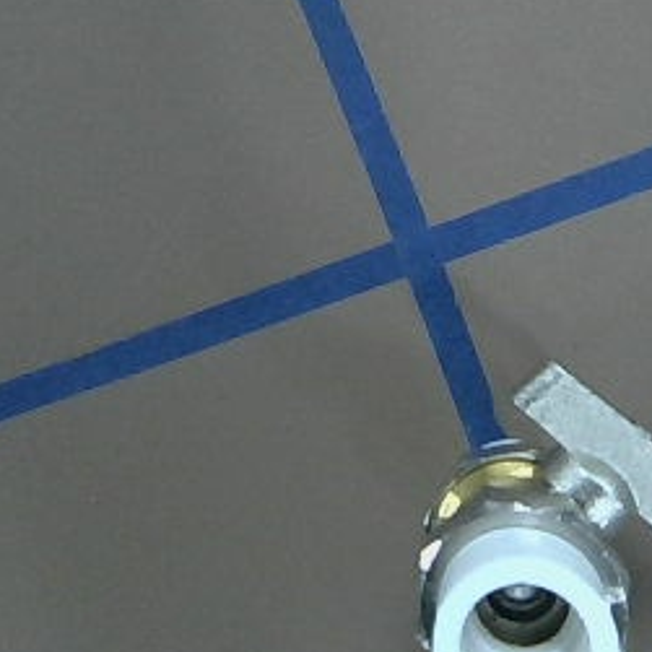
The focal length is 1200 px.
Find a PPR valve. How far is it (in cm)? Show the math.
Pixel: (520, 567)
Endpoints: (447, 487), (624, 619)
Span in pixels = √((624 − 447)² + (619 − 487)²) = 221 px
Real span ≈ 5.3 cm
Distance = focal length × real span ÷ span in pixels = 1200 × 5.3 ÷ 221 = 28.8 cm
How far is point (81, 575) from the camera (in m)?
0.328
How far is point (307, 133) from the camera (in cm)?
31.7
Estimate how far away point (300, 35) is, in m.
0.318
